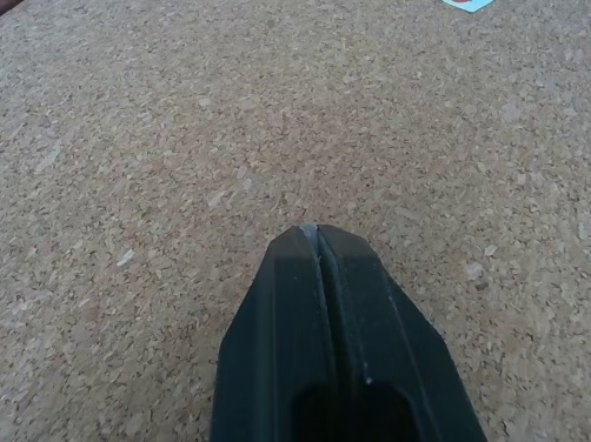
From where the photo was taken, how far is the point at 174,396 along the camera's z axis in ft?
0.29

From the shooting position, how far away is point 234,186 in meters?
0.12

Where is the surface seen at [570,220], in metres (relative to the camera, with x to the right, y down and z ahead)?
(0.063, 0.000, 0.109)

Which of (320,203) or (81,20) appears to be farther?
(81,20)

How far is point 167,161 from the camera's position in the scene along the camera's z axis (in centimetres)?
12.0

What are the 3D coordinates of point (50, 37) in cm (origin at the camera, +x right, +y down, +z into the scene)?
(-8.5, -6.4, 15.2)

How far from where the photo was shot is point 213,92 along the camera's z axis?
0.442 feet

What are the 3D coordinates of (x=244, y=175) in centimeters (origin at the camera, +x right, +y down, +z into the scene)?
(-1.3, -1.1, 11.7)

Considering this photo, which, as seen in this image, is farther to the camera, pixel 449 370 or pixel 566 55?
pixel 566 55

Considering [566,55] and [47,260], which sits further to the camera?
[566,55]

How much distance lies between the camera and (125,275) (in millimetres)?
102

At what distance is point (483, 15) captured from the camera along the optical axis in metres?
0.15

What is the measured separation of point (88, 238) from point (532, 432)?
99mm

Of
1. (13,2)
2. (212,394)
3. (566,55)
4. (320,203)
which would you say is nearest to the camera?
(212,394)

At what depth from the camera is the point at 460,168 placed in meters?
0.12

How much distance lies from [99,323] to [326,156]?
0.219 feet

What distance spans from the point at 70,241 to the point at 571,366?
0.358 ft

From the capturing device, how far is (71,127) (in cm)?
12.7

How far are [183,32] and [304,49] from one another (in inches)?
1.67

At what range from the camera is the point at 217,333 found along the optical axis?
95 mm

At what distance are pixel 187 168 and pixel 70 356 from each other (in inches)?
2.04

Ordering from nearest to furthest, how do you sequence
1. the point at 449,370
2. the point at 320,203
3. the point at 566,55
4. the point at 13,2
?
the point at 449,370 → the point at 320,203 → the point at 566,55 → the point at 13,2
